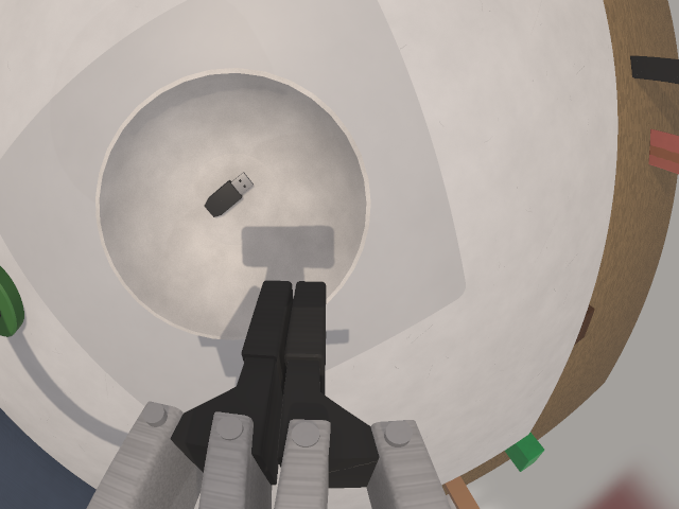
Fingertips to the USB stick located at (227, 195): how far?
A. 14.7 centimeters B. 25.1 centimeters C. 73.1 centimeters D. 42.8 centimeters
A
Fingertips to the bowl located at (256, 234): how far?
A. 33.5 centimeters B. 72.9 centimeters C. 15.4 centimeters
C
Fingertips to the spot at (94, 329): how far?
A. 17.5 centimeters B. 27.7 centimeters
B
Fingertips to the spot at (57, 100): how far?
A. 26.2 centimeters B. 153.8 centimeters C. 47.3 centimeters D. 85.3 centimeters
A
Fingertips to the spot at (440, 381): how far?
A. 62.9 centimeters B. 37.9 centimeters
B
